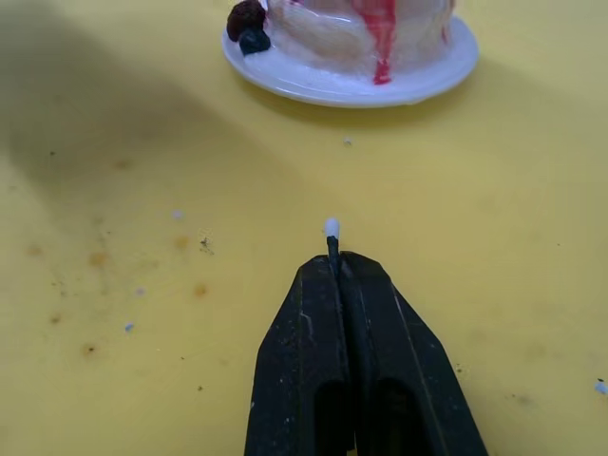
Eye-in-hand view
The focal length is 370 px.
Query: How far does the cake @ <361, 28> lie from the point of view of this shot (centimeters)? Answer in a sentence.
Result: It's roughly 14.4 centimeters from the lens.
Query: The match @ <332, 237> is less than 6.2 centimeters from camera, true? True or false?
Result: false
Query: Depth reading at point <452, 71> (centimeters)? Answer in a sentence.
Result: It's roughly 16.3 centimeters from the lens.
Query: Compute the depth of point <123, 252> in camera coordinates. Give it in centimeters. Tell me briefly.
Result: 11.5 centimeters.
